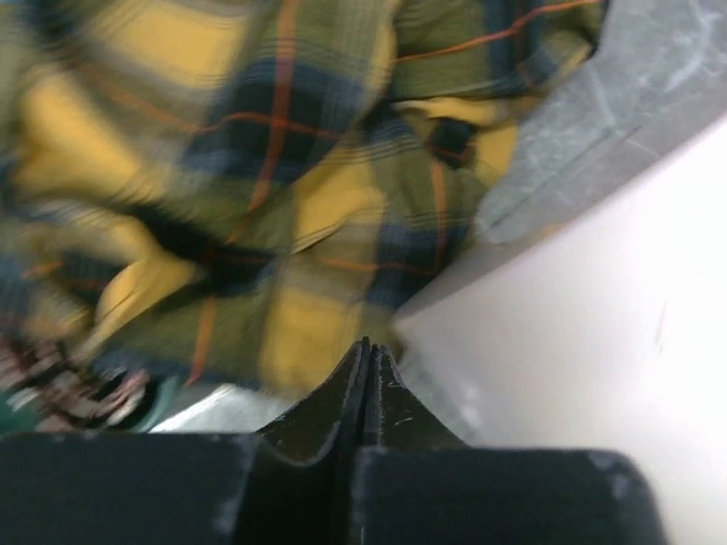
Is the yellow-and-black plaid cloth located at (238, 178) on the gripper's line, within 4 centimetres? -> nope
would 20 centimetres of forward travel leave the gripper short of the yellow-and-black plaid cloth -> nope
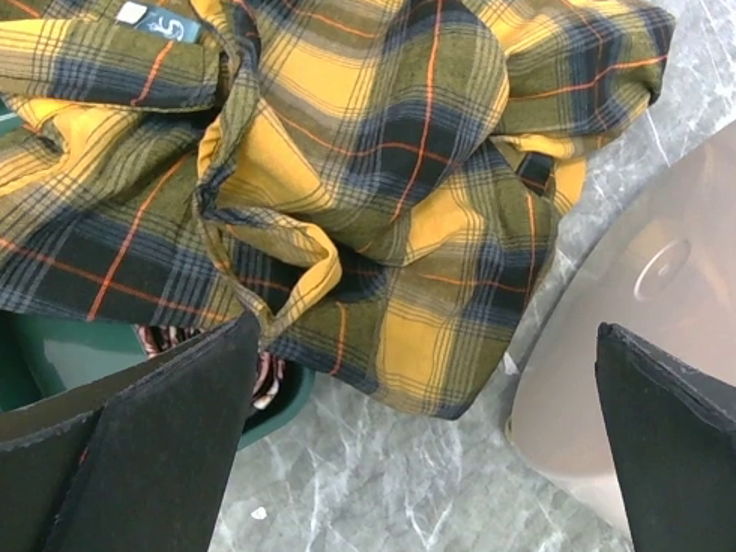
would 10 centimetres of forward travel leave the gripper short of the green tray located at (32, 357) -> nope
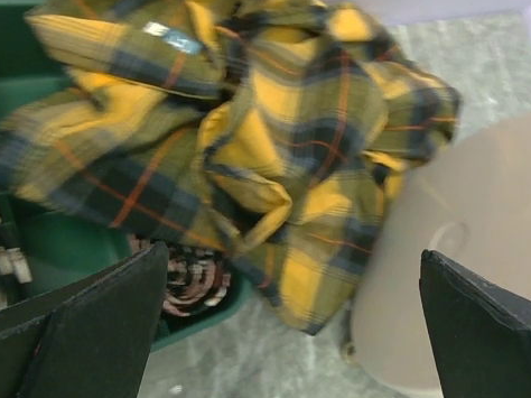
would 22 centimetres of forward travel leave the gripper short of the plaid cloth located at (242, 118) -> nope
